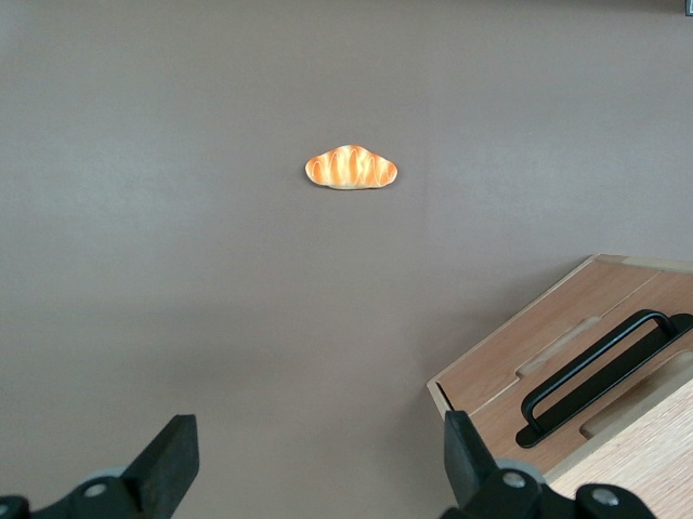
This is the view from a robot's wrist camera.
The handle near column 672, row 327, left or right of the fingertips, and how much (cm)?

32 centimetres to the right

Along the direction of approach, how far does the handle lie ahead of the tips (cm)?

22 centimetres

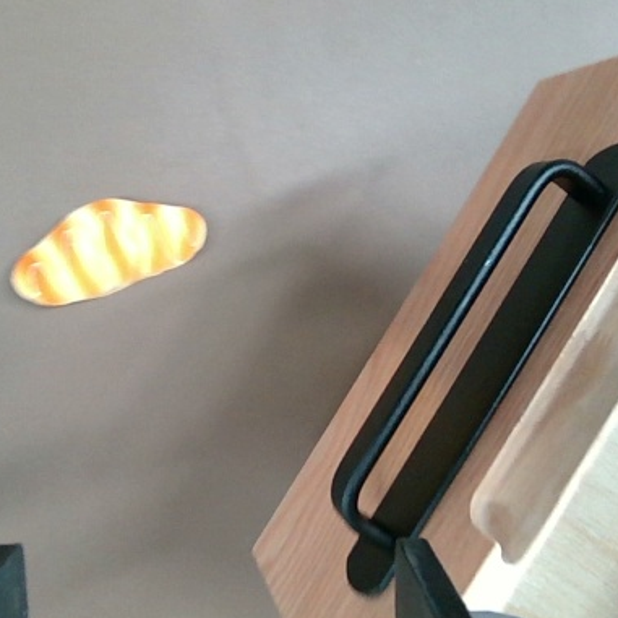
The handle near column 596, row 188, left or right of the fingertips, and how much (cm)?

14 centimetres to the right

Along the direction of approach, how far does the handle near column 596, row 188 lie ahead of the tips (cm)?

9 centimetres

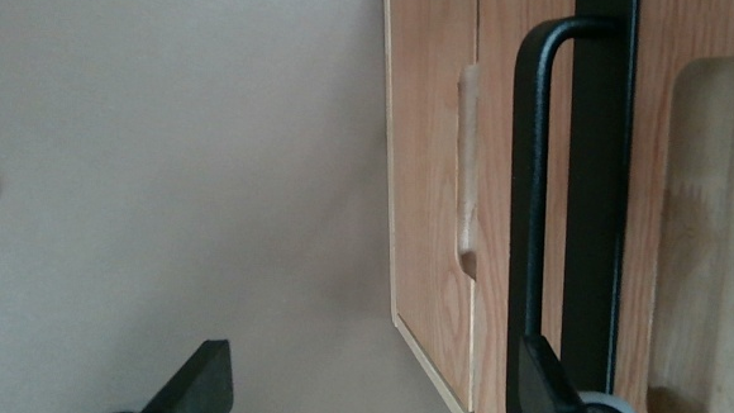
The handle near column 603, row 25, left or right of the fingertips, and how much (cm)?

7 centimetres to the right

